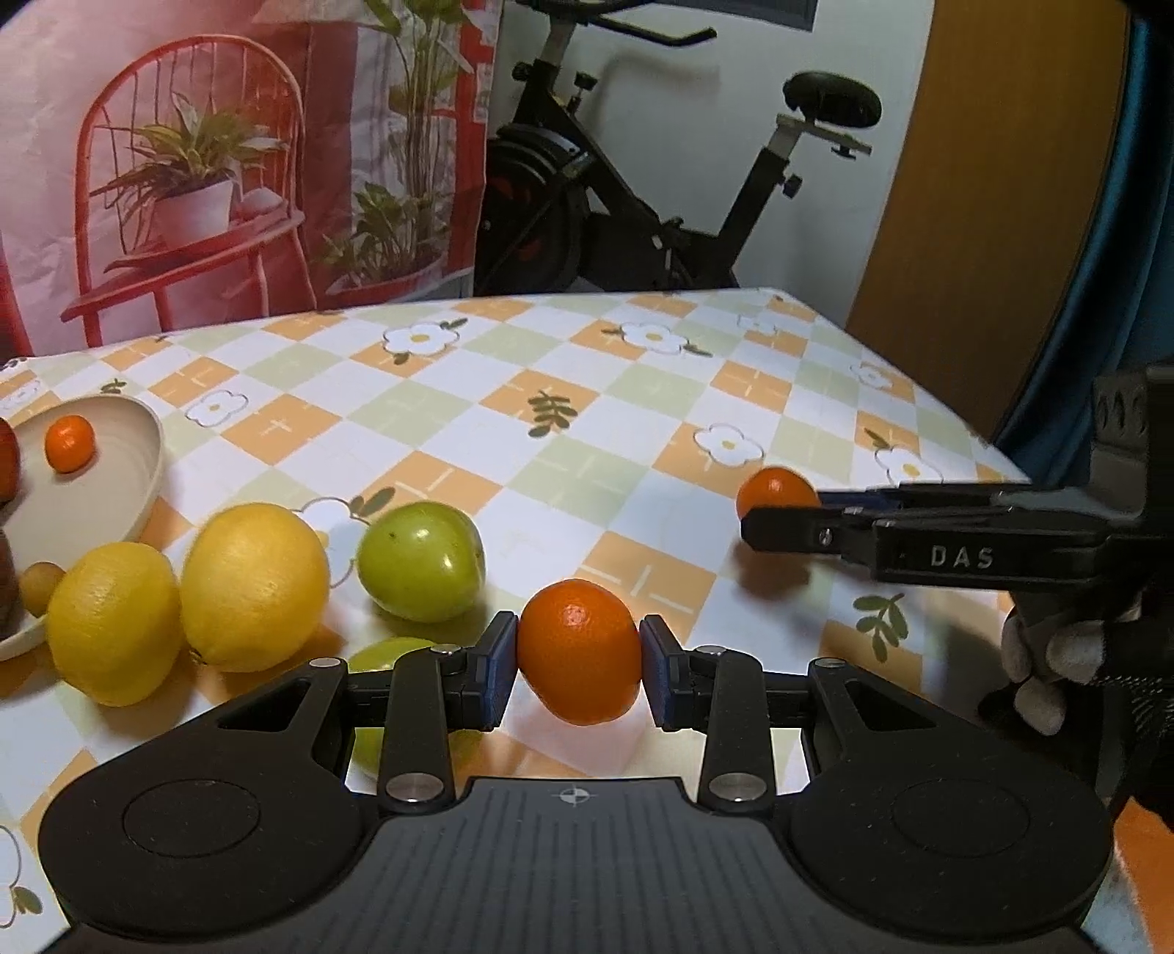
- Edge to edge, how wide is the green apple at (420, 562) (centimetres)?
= 5
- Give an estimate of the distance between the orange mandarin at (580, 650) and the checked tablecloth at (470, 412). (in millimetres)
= 210
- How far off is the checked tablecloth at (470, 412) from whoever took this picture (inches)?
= 12
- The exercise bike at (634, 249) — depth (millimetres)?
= 1194
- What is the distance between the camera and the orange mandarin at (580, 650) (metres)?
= 0.13
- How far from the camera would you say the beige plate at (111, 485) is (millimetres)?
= 220
